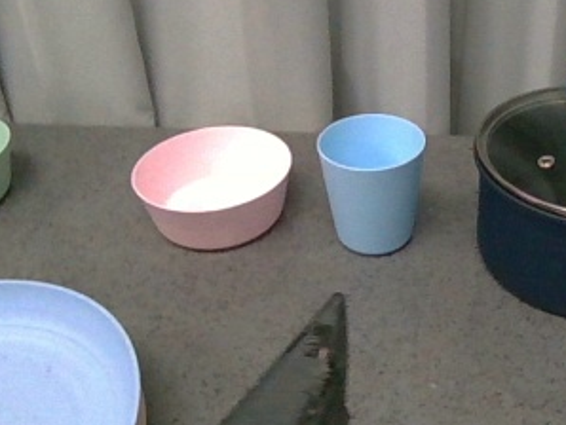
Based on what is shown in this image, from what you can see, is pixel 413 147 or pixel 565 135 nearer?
pixel 565 135

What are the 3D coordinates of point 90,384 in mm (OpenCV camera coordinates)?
(-106, 96, 459)

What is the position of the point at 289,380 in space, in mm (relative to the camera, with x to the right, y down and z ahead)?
(1, 18, 84)

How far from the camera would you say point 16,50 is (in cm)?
73.8

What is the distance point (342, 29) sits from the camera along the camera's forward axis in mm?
692

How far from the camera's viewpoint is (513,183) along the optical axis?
0.46 meters

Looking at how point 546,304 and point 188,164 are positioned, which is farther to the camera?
point 188,164

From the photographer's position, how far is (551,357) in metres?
0.46

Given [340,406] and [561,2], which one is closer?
[340,406]

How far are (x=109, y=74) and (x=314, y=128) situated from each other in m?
0.19

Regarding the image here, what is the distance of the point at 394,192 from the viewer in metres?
0.52

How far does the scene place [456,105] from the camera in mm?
731

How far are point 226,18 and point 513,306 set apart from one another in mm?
352

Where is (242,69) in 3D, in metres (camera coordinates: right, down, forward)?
(-0.036, -0.130, 0.692)

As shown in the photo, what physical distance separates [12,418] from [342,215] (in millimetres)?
237

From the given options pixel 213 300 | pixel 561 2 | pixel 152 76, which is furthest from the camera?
pixel 152 76

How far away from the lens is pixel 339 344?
9.5 centimetres

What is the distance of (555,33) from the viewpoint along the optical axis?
645 mm

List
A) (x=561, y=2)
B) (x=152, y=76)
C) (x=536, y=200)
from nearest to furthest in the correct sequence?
(x=536, y=200), (x=561, y=2), (x=152, y=76)

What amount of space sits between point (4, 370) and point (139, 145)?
0.30m

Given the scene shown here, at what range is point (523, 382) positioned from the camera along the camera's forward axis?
1.446 ft

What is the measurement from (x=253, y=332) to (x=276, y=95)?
0.873 ft

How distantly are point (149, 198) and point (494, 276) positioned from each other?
26.6 centimetres
